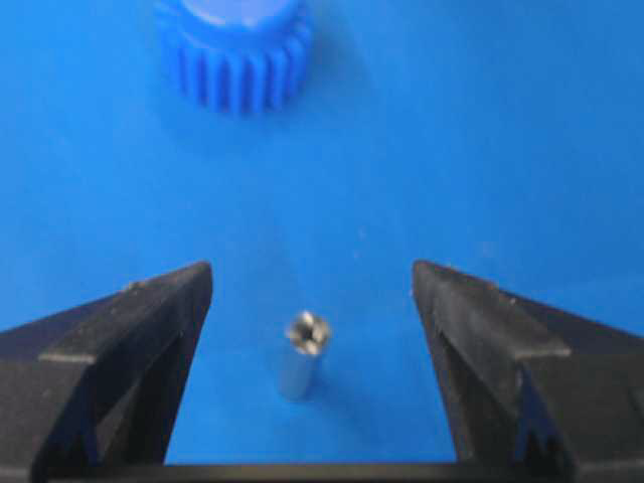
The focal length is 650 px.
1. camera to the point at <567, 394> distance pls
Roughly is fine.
8cm.
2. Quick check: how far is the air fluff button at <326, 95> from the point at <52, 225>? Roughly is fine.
I don't see an air fluff button.
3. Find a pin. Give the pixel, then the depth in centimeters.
<300, 354>, 18cm
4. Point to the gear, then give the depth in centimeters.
<243, 55>, 25cm
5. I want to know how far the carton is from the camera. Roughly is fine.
This photo doesn't show any carton.
